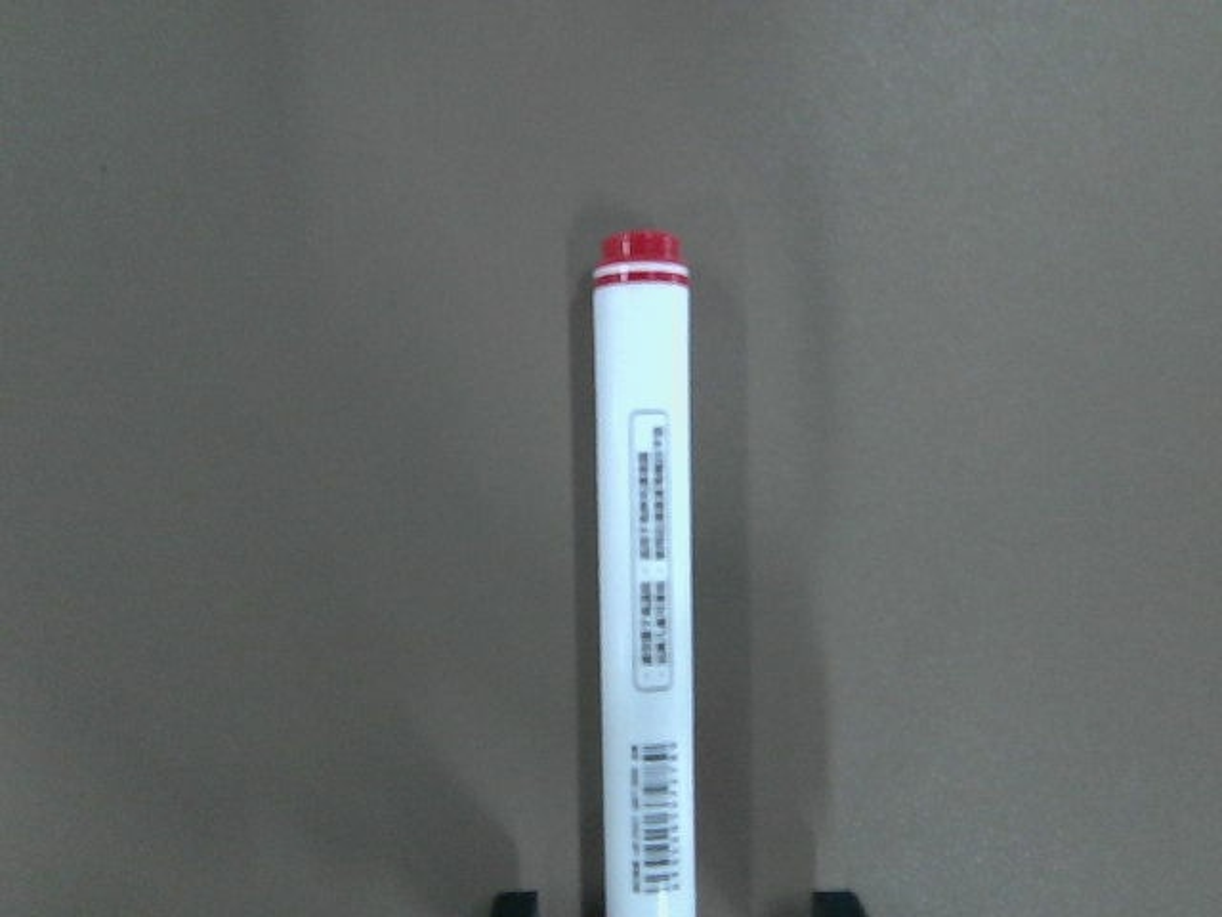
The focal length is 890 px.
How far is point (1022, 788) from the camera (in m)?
0.155
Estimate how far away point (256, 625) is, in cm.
15.2
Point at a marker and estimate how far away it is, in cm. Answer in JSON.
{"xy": [642, 409], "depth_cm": 13.9}
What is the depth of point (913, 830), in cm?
15.5
